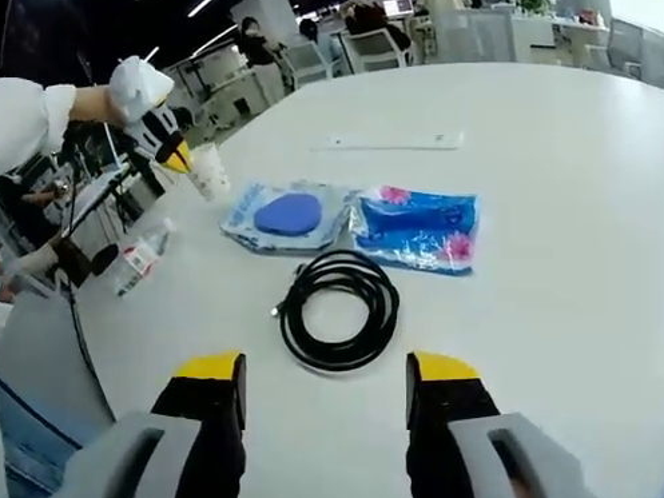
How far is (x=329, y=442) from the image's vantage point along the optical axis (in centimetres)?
17.9

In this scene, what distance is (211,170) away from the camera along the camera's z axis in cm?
40.1

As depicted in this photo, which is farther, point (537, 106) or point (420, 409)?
point (537, 106)

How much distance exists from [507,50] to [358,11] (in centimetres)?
152.3

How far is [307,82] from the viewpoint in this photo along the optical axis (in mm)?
2711

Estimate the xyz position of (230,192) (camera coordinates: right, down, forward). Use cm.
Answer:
(-20.4, -11.2, 53.4)

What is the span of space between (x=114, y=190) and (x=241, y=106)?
14.532 ft

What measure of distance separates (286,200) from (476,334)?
0.309m

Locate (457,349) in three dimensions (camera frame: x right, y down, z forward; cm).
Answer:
(10.0, 8.1, 19.9)

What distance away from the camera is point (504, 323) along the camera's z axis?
19.6cm

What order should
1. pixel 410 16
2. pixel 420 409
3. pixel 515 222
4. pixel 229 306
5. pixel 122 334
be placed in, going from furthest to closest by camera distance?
1. pixel 410 16
2. pixel 122 334
3. pixel 229 306
4. pixel 515 222
5. pixel 420 409

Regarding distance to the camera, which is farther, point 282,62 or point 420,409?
point 282,62

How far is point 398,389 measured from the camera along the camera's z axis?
19.4 cm

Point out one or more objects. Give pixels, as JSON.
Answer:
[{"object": "cable coil", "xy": [340, 309]}]

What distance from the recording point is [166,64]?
3.717 metres

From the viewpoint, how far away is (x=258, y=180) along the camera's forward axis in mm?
525

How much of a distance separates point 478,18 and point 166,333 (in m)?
1.708

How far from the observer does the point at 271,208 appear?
0.406 metres
